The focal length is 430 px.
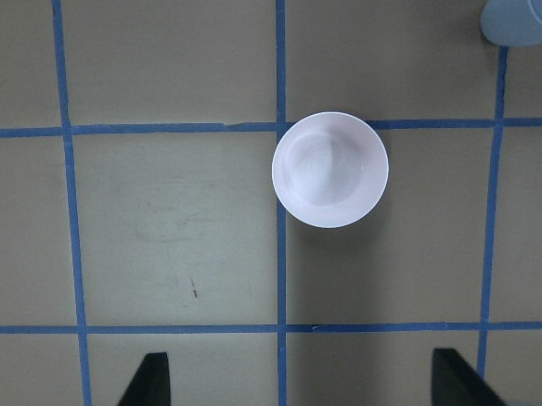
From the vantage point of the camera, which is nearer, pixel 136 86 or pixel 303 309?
pixel 136 86

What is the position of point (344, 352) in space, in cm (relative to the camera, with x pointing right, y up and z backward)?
(8.9, -18.1, -52.1)

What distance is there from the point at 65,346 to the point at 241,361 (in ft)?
0.707

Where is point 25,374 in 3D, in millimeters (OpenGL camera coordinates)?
(-303, -212, -524)

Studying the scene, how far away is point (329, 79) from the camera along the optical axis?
473 millimetres

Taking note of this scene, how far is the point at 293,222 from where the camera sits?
1.630 feet

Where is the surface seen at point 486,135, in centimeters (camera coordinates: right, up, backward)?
(24.0, 7.5, -48.3)

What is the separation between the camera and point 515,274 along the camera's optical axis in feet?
1.664

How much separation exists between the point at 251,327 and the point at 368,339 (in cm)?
14.2

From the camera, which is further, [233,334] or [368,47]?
[233,334]

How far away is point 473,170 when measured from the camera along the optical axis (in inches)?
19.24

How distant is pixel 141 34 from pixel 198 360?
382 mm

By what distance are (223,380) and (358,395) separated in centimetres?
16.7

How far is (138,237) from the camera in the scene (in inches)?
19.66

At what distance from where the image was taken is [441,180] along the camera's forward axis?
19.31 inches

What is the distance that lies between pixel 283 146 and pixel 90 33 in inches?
9.59

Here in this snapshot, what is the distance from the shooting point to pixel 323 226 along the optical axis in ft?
1.480

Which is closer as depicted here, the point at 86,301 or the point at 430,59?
the point at 430,59

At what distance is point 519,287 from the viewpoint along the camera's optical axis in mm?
510

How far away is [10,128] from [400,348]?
0.521 m

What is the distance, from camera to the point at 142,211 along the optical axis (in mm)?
495
